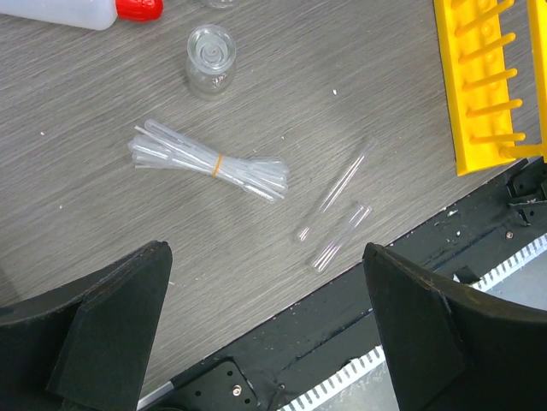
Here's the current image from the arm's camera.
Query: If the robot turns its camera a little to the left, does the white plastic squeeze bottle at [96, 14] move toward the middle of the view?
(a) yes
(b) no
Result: a
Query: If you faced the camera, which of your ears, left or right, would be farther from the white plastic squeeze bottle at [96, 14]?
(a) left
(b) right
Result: a
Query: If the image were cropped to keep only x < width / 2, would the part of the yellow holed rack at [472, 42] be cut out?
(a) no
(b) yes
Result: b
